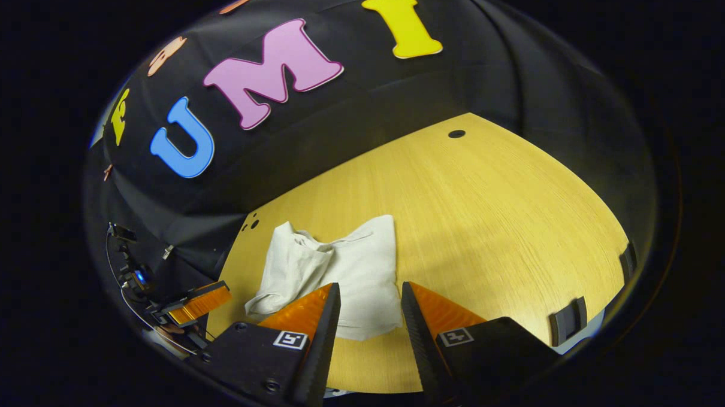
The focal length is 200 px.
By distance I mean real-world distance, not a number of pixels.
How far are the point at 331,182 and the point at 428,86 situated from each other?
52.5 cm

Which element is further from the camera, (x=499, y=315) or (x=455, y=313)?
(x=499, y=315)

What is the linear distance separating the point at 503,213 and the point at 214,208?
1081mm

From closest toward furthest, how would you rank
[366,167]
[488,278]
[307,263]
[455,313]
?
1. [455,313]
2. [488,278]
3. [307,263]
4. [366,167]

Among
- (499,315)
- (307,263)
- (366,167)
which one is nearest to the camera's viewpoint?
(499,315)

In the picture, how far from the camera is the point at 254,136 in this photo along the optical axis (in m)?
0.554

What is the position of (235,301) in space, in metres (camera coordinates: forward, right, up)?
(0.427, -0.401, -0.346)

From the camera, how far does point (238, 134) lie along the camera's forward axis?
0.531 meters

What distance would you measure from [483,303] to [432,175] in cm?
34.3

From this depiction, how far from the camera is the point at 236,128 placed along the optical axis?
50.9 centimetres

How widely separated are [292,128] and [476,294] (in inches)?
27.14

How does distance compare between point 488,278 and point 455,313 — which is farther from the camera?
point 488,278

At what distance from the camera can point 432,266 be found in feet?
0.915

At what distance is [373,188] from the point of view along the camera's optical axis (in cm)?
51.7

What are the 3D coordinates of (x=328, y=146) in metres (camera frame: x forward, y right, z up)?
(0.658, -0.123, 0.231)

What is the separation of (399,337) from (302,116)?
68.1cm

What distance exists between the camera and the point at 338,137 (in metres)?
0.636

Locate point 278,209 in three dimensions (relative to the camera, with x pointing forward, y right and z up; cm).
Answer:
(70.8, -33.0, -2.8)

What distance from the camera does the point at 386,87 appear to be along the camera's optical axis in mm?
513

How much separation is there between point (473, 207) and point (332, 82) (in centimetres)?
54.7

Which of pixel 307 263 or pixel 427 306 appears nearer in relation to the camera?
pixel 427 306

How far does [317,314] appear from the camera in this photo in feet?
0.325

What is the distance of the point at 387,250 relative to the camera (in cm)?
31.8
